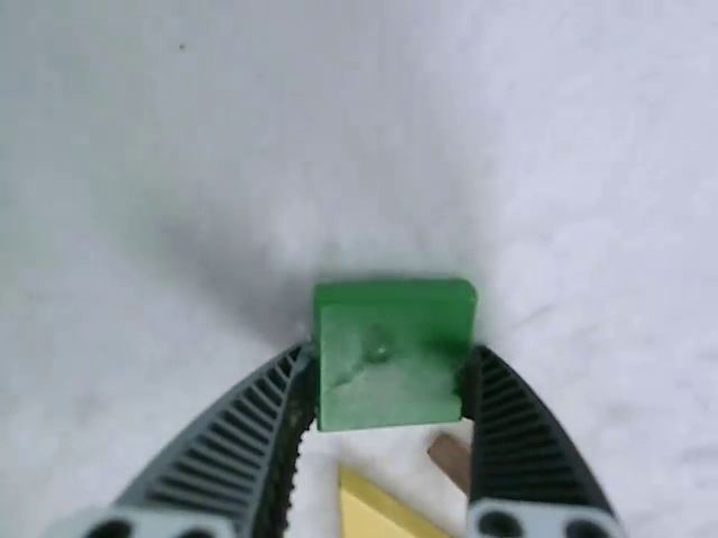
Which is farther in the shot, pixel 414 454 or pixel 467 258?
pixel 414 454

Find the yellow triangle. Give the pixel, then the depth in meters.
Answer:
[376, 510], 0.130 meters

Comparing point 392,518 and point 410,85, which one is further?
point 392,518

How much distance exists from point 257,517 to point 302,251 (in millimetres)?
51

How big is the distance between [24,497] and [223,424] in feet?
0.277

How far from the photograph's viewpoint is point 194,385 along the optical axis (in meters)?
0.120

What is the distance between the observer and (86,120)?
0.096 metres

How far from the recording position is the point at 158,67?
92mm

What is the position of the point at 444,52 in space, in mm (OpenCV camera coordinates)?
(15, -39, 91)

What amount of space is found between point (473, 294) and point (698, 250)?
49 mm

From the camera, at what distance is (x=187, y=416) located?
12.4 centimetres

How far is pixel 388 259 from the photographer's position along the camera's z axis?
0.352ft

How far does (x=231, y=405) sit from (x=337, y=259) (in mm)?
36

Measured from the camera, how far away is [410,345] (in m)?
0.104

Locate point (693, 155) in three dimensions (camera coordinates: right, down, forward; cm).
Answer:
(6.5, -2.2, 9.9)

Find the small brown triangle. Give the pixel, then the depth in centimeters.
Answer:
(449, 457), 12.6 centimeters

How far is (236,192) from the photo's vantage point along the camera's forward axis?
101mm

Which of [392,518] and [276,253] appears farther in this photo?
[392,518]

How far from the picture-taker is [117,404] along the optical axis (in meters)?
0.123
